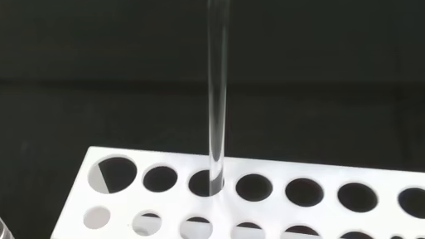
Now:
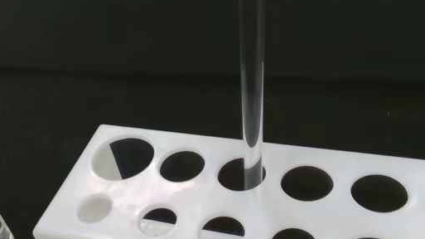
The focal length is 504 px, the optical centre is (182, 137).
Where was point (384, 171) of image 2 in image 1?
[308, 175]
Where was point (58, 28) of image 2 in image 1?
[19, 38]
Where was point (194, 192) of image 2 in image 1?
[172, 199]
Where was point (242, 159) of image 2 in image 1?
[207, 171]
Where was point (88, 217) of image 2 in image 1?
[92, 224]
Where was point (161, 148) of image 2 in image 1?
[142, 165]
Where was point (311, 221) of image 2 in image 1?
[258, 216]
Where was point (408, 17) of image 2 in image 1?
[326, 23]
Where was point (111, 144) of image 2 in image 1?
[100, 163]
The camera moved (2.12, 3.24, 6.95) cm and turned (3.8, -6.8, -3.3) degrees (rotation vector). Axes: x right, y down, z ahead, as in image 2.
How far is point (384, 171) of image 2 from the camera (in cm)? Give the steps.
Same point in image 1: (308, 175)
Lens distortion: small
Corrected for the turn = (308, 175) rotated by (-3.8, 6.8, 3.3) degrees = (372, 220)
Parallax in y = 220 - 171 = 49 px
Pixels from centre = 220 - 137 = 83 px
Depth = (focal length * move down - pixels from centre * move ahead) / parallax = (504 * 3.24 - 83 * 6.95) / 49 = (1632.96 - 576.85) / 49 = 1056.11 / 49 = 21.6 cm
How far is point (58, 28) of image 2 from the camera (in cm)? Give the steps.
Same point in image 1: (19, 38)
Lens distortion: small
Corrected for the turn = (19, 38) rotated by (-3.8, 6.8, 3.3) degrees = (89, 68)
Parallax in y = 68 - 28 = 40 px
Pixels from centre = 68 - 137 = -69 px
Depth = (focal length * move down - pixels from centre * move ahead) / parallax = (504 * 3.24 - (-69) * 6.95) / 40 = (1632.96 - (-479.55)) / 40 = 2112.51 / 40 = 52.8 cm
